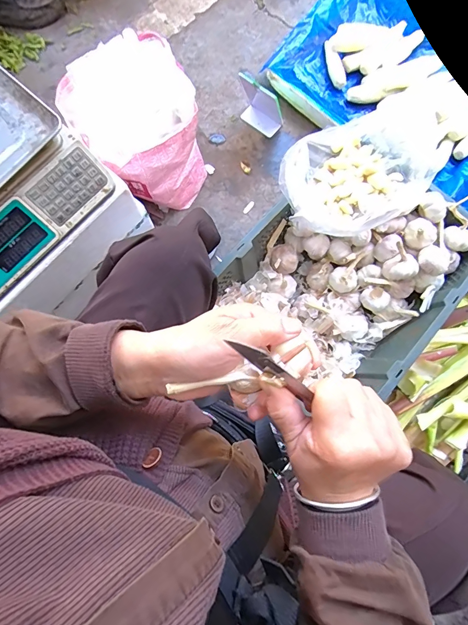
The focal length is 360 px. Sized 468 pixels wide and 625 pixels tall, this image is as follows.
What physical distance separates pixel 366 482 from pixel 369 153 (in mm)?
609

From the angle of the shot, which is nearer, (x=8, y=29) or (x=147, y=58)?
(x=147, y=58)

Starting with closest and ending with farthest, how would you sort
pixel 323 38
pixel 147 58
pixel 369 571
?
pixel 369 571
pixel 147 58
pixel 323 38

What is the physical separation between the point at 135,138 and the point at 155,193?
0.400ft

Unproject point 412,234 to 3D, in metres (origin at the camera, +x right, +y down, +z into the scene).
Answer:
(0.326, -0.143, 0.652)

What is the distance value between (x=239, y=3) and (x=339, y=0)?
0.31m

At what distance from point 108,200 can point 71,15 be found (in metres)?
0.88

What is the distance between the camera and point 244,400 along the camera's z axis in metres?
0.27

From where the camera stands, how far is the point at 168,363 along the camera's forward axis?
250 millimetres

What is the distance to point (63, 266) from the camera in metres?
0.68

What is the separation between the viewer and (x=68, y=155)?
23.79 inches

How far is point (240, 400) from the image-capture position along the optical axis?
27.4 centimetres

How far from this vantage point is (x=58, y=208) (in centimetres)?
61.4

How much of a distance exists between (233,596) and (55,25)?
4.873ft

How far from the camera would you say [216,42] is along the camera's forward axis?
108.6cm

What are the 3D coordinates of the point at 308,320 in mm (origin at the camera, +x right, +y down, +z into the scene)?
(153, 16, 729)

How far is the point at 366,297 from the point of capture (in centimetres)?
68.6

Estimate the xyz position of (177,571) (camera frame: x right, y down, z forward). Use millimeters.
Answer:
(-28, 130, 180)

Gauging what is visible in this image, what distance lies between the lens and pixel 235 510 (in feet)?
0.95

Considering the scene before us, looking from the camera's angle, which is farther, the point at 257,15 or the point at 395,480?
the point at 257,15

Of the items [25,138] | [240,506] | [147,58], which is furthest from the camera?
[147,58]

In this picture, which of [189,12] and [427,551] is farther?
[189,12]

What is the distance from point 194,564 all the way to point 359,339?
0.59 metres
